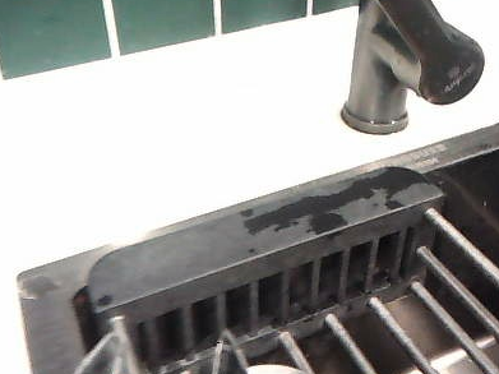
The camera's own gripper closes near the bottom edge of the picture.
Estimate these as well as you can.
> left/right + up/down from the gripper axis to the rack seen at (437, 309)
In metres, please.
Move the gripper 0.137 metres right and 0.195 metres down.
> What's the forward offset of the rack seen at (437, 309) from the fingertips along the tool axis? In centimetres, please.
Something like 19.6 centimetres.
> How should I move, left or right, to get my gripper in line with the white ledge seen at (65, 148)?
My answer: left.
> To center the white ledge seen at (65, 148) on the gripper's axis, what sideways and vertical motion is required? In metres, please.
Move 0.107 metres left and 0.132 metres down.
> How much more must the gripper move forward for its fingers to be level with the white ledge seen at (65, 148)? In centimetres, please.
About 28.2 centimetres, forward only.
